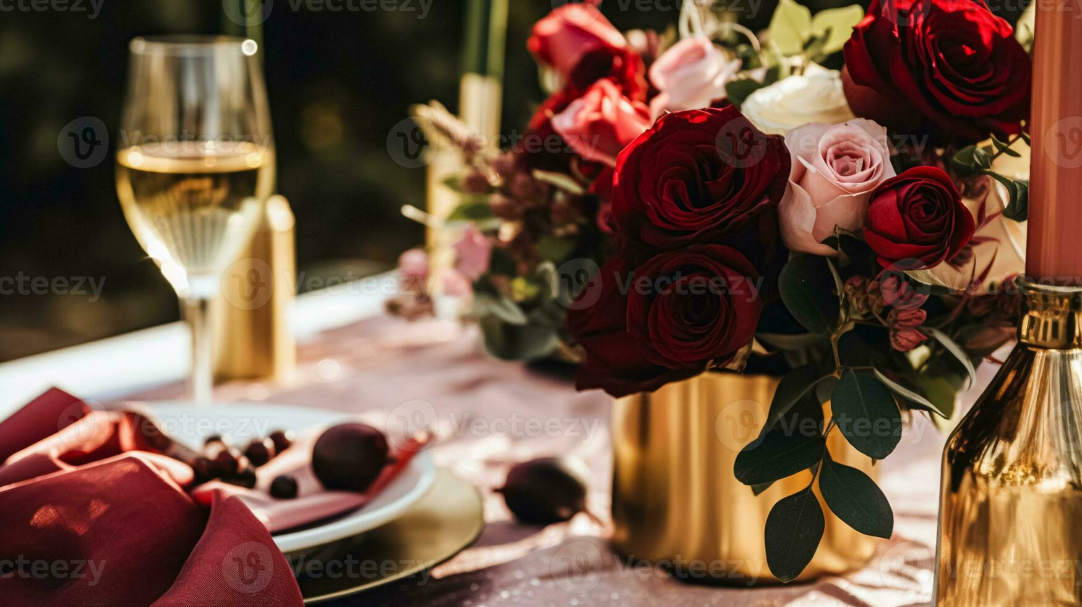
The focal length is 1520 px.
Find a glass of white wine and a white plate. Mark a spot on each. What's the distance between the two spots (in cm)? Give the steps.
Glass of white wine: pixel (195, 169), depth ≈ 86.0 cm
White plate: pixel (296, 420), depth ≈ 81.4 cm
Difference across the image ≈ 15.3 cm
Depth difference = 86.0 - 81.4 = 4.6 cm
Straight-line distance = sqrt(difference across the image^2 + depth difference^2) = sqrt(15.3^2 + 4.6^2) = 16.0 cm
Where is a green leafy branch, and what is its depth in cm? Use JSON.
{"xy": [805, 420], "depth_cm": 62.9}
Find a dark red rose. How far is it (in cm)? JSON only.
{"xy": [665, 319], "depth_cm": 60.4}
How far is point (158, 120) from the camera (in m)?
0.862
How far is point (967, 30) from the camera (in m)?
0.625
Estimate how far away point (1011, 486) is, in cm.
56.1
